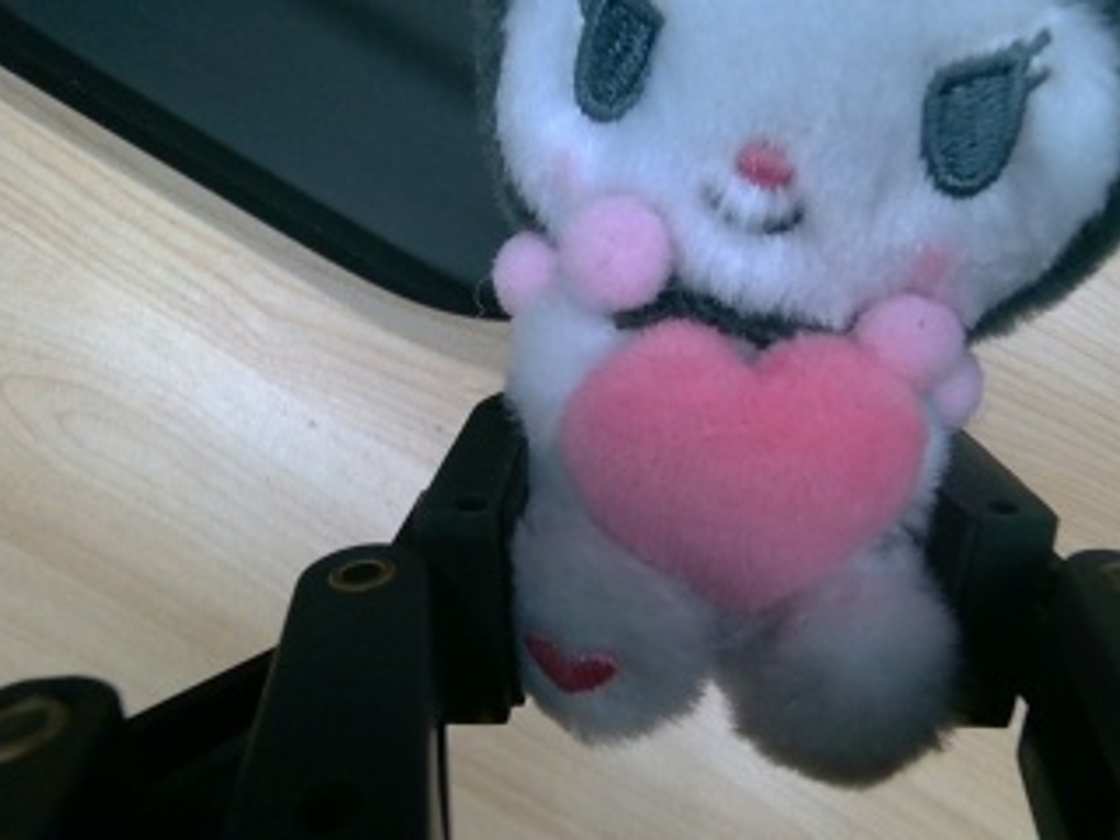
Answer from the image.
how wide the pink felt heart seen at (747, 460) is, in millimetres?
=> Somewhere near 30 millimeters.
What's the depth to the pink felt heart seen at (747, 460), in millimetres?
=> 74 millimeters from the camera.
